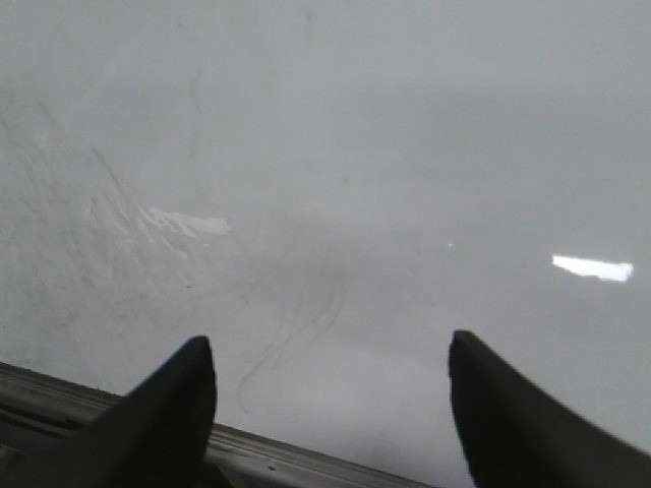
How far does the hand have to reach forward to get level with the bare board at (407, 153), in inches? 4.8
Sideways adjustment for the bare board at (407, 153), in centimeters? 3.6 right
